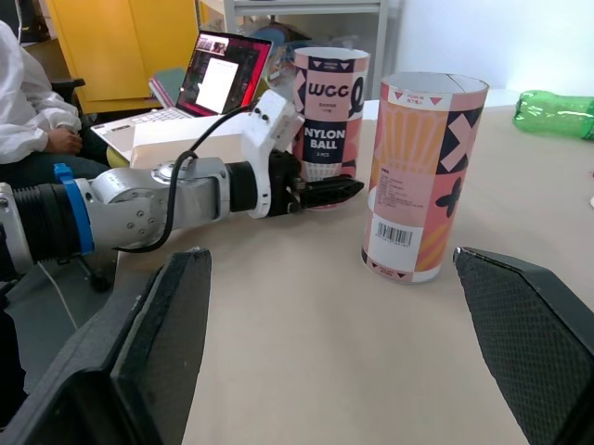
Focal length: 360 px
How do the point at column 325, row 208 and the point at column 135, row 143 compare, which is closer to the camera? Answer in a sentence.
Looking at the point at column 325, row 208 and the point at column 135, row 143, what sits nearer the lens is the point at column 325, row 208.
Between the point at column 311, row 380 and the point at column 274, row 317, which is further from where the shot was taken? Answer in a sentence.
Of the point at column 274, row 317 and the point at column 311, row 380, the more remote from the camera is the point at column 274, row 317.
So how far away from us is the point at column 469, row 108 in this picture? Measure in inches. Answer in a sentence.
Seen from the camera, the point at column 469, row 108 lies at a depth of 8.8 inches.
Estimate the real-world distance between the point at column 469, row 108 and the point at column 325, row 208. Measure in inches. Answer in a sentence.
The 3D distance between the point at column 469, row 108 and the point at column 325, row 208 comes to 7.3 inches.
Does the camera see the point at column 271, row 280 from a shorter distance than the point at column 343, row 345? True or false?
false
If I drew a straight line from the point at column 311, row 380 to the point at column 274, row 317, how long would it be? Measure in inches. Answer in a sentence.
In the real scene, the point at column 311, row 380 and the point at column 274, row 317 are separated by 2.2 inches, point to point.
